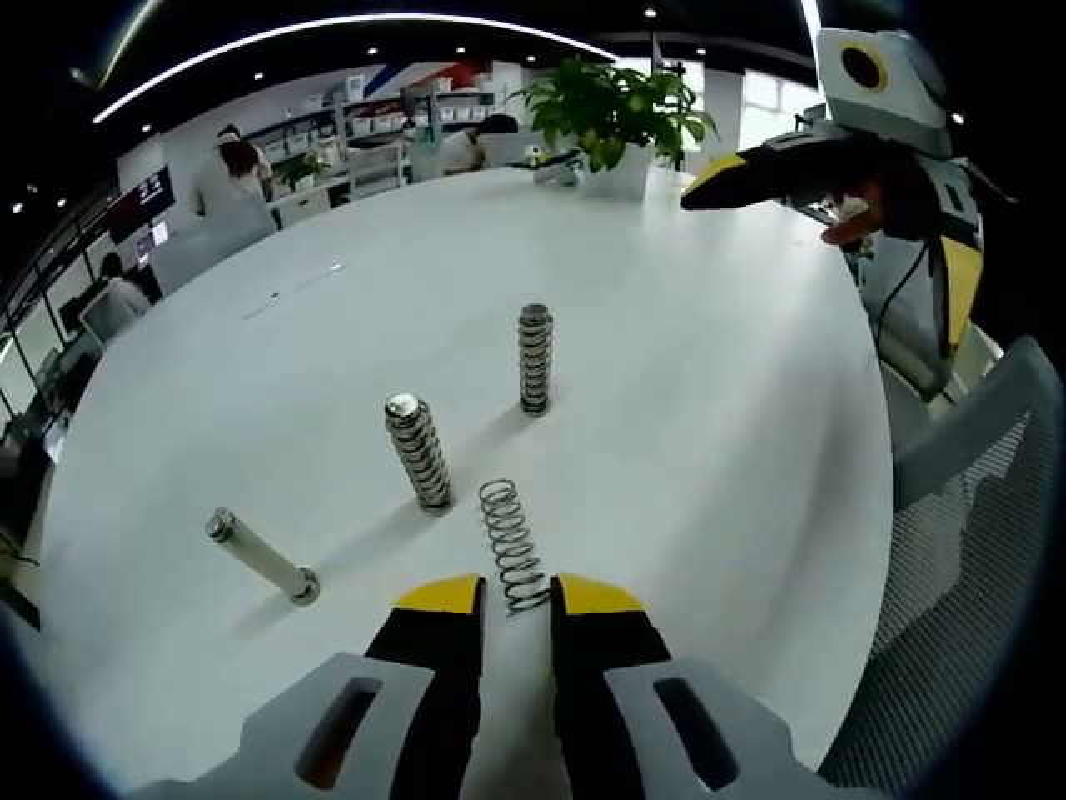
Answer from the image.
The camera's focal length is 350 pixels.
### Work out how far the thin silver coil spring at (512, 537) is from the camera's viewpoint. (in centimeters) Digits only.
13.8

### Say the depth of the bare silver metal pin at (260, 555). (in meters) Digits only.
0.087

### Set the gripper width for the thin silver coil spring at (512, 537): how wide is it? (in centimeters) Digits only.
1.6

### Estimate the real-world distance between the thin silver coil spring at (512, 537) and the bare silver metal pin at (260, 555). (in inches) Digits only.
3.9

